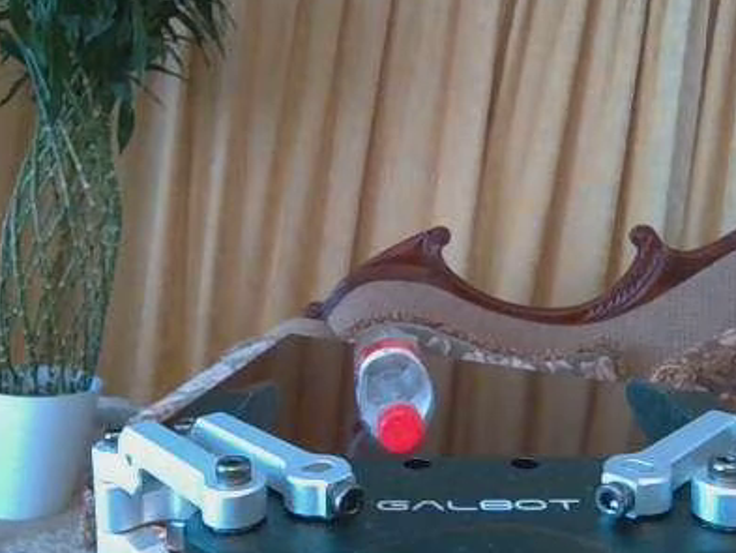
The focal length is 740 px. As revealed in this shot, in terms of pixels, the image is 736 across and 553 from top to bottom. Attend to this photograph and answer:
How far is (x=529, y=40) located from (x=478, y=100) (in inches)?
11.00

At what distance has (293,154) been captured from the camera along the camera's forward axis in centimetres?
260.5

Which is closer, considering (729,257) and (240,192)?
(729,257)

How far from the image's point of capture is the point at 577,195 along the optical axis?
97.50 inches

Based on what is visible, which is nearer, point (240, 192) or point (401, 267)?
point (401, 267)

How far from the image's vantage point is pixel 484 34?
2442mm

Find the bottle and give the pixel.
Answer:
(390, 392)

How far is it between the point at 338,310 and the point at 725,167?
141.8 cm

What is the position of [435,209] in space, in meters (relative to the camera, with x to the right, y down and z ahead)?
(0.237, -0.236, 2.553)

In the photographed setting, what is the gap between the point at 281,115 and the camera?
2.594 m

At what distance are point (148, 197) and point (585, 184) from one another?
1535 mm

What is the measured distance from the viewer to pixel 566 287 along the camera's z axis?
2509 millimetres

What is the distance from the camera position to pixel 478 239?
2545 millimetres

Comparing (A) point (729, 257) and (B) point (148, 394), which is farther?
(B) point (148, 394)

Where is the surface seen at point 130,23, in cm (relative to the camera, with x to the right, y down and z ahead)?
(-61.1, -65.3, 189.8)

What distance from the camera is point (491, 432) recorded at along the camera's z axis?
63.5 centimetres

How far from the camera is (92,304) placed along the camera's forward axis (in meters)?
2.116

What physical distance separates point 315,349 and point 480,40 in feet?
6.121
